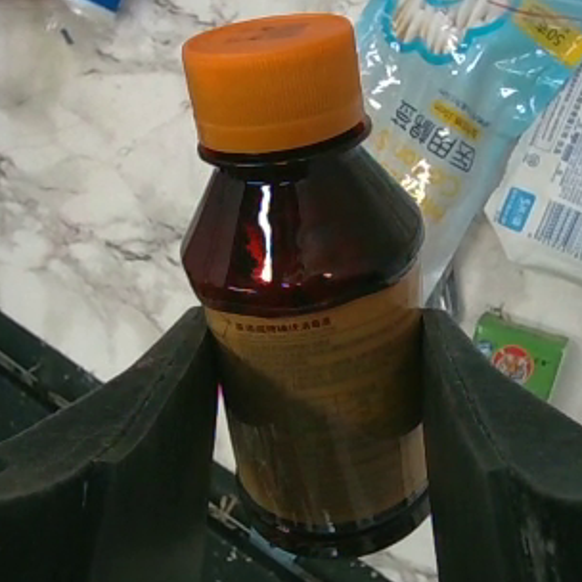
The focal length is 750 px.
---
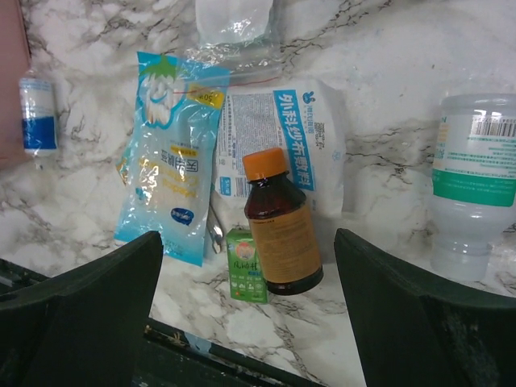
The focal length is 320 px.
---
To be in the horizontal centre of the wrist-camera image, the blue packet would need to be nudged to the right.
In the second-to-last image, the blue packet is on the right.
